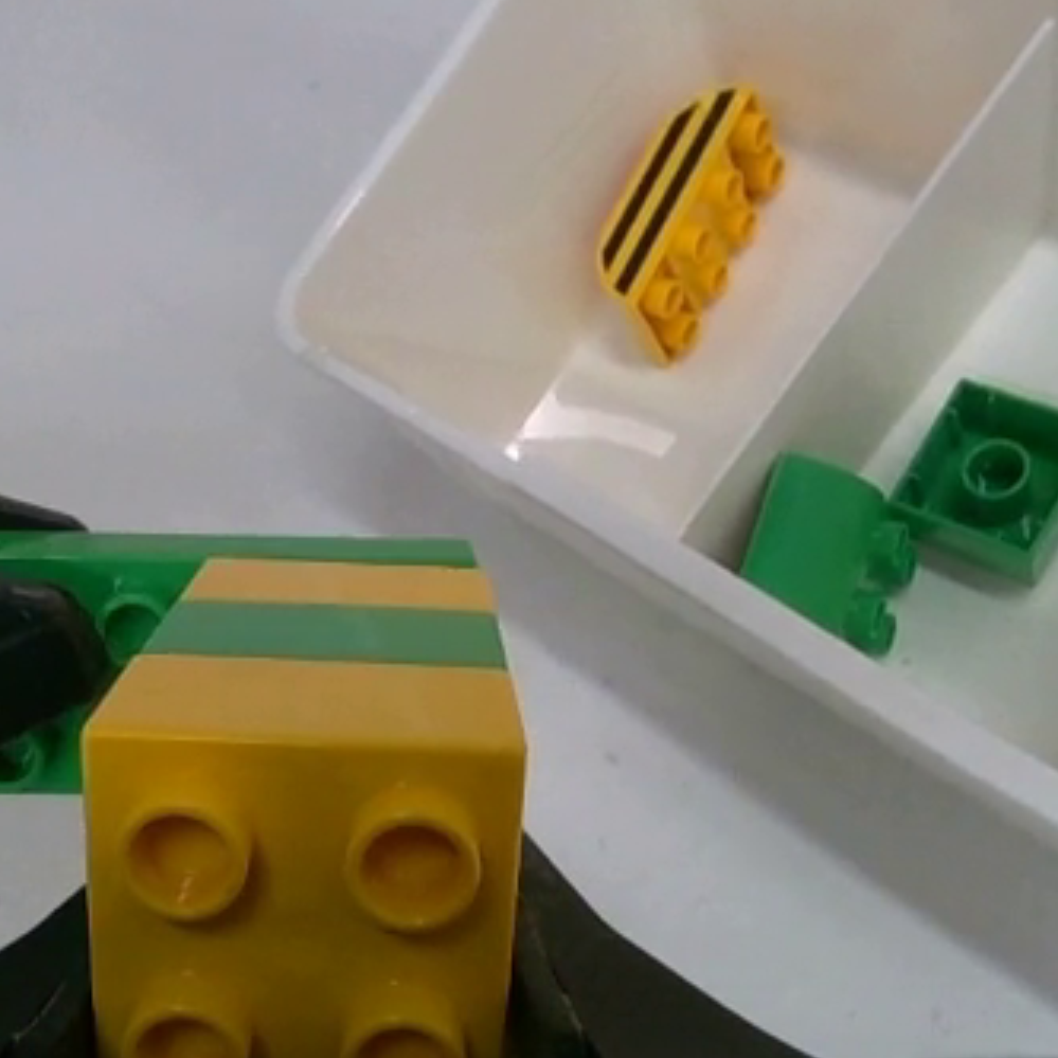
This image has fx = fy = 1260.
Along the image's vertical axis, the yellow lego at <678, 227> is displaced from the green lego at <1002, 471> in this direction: up.
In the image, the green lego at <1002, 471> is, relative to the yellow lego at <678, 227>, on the right.
